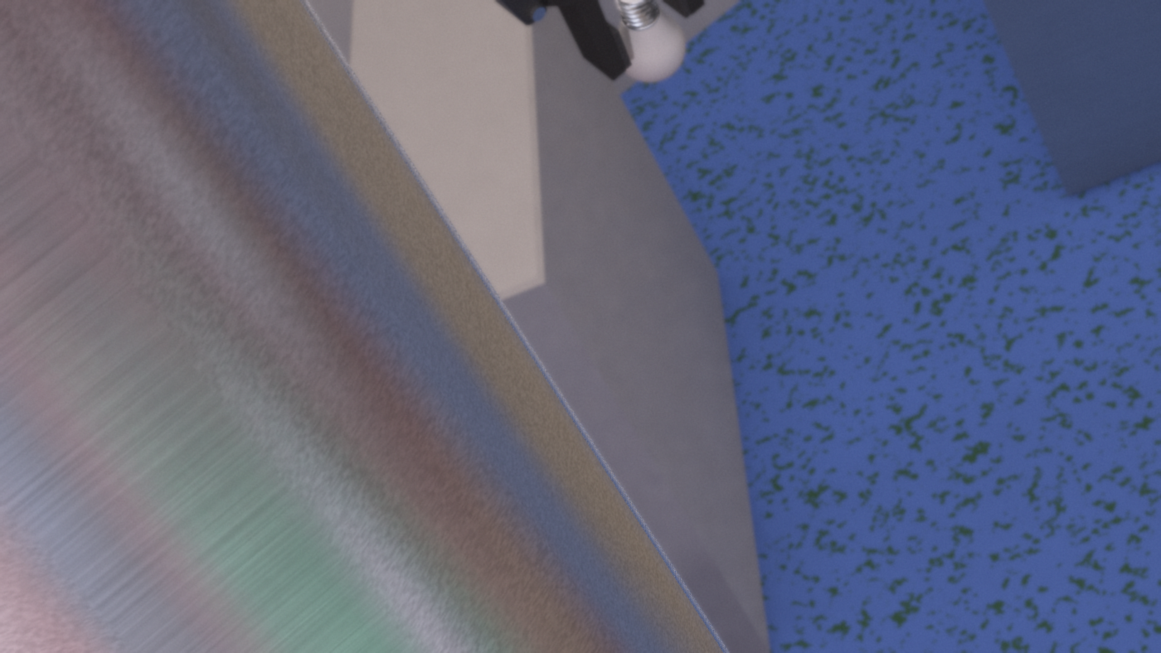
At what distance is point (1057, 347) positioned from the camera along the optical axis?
2145 millimetres

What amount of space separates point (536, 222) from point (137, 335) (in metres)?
1.650

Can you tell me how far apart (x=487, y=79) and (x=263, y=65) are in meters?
1.820

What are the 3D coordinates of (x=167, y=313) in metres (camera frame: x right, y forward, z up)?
(-0.032, 0.198, 0.001)

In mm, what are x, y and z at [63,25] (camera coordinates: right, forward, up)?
(-38, 187, 22)

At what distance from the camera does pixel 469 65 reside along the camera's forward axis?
2046 millimetres

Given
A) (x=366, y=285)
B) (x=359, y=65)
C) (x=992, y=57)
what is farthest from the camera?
(x=992, y=57)

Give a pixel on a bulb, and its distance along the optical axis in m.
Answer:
[650,40], 0.762 m

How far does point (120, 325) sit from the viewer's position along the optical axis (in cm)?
19.5

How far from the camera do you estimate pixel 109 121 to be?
0.191 m

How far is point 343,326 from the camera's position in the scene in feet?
0.698

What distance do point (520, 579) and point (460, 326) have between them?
0.024 meters

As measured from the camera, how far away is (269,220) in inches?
8.08

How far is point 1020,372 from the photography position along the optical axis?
2142 mm

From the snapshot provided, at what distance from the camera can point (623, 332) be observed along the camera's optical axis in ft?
6.429

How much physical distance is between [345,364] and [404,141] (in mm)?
1802

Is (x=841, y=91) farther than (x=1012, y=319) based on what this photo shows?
Yes

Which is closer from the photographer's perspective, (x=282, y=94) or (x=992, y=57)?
(x=282, y=94)
